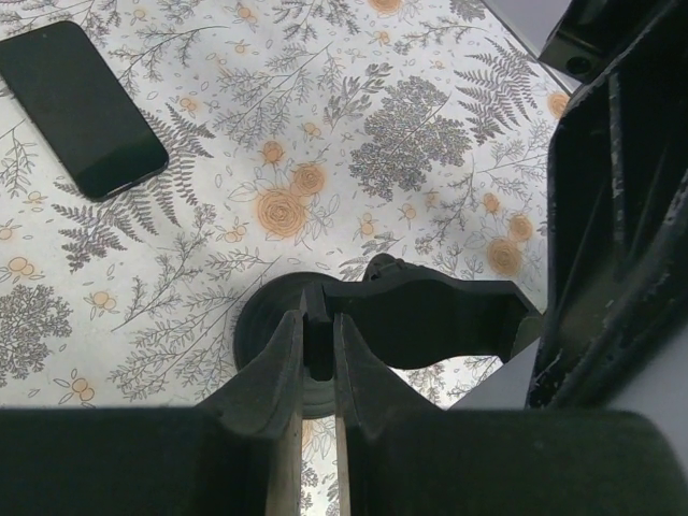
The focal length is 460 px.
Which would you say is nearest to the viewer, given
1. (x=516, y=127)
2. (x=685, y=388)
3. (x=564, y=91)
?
(x=685, y=388)

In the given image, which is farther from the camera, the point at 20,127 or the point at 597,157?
the point at 20,127

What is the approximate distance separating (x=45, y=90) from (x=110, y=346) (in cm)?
20.4

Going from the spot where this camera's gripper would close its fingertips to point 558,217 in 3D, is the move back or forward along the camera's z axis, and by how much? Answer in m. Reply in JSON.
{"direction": "back", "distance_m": 0.031}

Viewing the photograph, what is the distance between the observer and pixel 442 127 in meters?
0.473

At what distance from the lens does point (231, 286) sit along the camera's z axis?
359 millimetres

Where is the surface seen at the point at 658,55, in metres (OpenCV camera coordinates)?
(0.065, -0.042, 0.097)

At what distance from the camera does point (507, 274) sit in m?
0.449

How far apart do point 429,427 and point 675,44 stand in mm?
101

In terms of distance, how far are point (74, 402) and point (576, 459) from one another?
0.345 metres

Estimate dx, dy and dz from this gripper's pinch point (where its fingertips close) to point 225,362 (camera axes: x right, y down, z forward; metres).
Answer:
(-0.082, 0.058, 0.193)

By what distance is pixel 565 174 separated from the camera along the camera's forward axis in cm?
12.0

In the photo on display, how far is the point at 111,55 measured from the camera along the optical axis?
379 millimetres

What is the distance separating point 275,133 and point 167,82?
0.331ft

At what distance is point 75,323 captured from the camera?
1.036 ft

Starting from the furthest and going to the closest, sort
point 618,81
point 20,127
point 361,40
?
point 361,40 → point 20,127 → point 618,81

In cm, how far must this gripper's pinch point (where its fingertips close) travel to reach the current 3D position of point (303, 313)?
1.0

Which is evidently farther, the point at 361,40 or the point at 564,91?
the point at 564,91

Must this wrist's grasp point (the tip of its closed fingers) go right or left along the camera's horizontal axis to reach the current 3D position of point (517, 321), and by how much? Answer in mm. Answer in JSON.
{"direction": "right", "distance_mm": 64}

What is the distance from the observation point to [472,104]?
496mm

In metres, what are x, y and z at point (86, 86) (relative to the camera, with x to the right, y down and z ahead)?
(-0.204, -0.136, 0.357)

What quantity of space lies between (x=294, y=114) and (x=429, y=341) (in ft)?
1.035

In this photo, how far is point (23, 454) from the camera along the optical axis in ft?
0.103

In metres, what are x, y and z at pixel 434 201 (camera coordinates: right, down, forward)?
(0.086, -0.054, 0.445)

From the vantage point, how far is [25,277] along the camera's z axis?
0.313m

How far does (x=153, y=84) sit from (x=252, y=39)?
0.105 metres

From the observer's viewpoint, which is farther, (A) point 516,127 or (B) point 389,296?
(A) point 516,127
